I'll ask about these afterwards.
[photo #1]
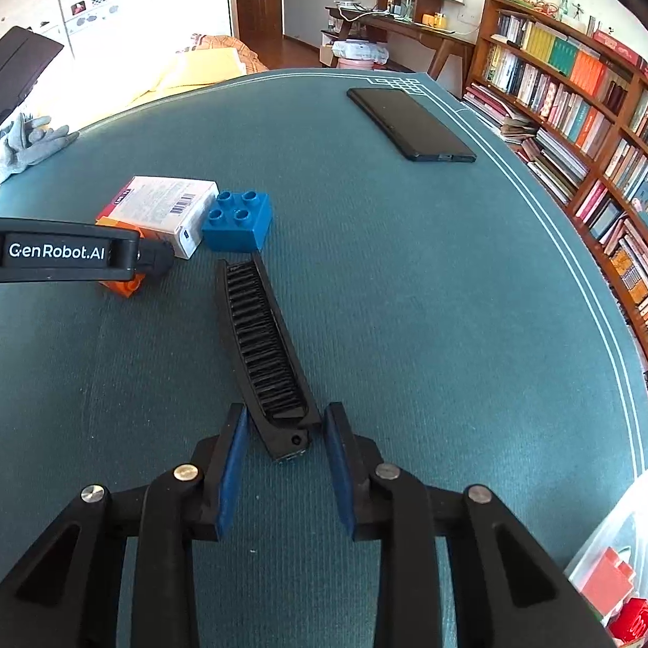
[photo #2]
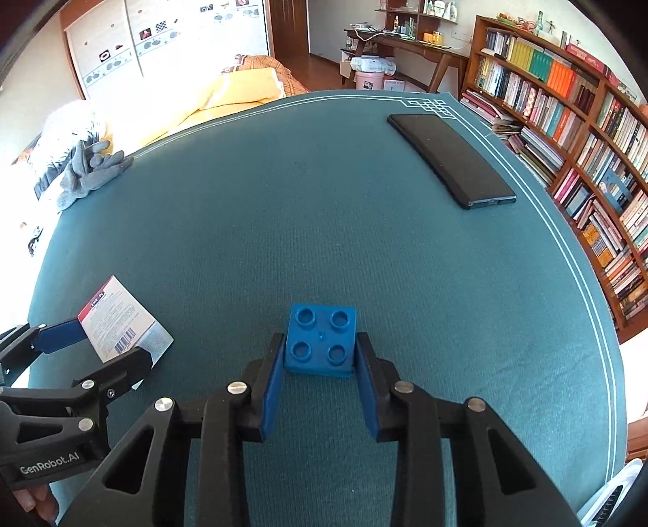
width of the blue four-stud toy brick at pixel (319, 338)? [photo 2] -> 30mm
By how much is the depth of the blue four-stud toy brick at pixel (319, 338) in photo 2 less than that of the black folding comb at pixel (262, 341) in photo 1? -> 35mm
